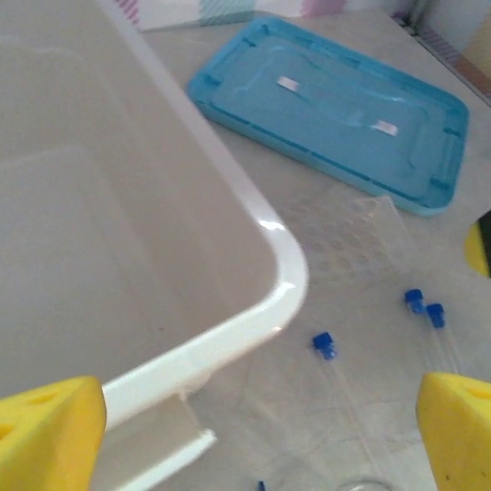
Along the approach vector, what's the offset from the TCP to the white bin located at (105,246)? A rough figure will do.
Answer:
about 252 millimeters
Sideways adjustment for the white bin located at (105,246)? A rough figure will do.
Answer:
132 millimeters left
